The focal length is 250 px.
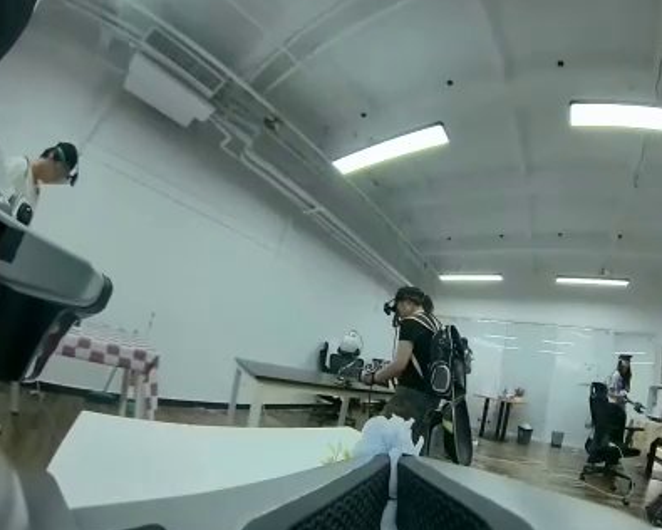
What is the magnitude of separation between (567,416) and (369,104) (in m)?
5.921

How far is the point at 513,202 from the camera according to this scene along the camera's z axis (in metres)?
3.368

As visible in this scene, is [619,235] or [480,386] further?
[480,386]

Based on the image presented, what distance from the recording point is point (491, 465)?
6.311ft

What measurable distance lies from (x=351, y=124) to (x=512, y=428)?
5.787 meters

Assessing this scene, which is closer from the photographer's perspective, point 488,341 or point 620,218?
point 620,218

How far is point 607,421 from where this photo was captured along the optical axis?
1.277 meters

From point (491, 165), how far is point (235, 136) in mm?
3178

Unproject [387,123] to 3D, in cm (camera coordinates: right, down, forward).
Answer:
(62.6, -179.9, 308.3)

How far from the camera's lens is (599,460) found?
125.5cm

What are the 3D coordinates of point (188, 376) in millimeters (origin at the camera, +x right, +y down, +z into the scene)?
(-1794, 1235, 2830)

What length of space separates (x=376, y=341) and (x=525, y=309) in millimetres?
3299

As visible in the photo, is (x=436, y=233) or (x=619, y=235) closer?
(x=619, y=235)

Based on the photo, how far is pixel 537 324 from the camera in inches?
153.82

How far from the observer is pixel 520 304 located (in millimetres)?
4328

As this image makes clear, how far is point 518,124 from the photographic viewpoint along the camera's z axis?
2.323 m

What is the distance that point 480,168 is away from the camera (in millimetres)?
3140
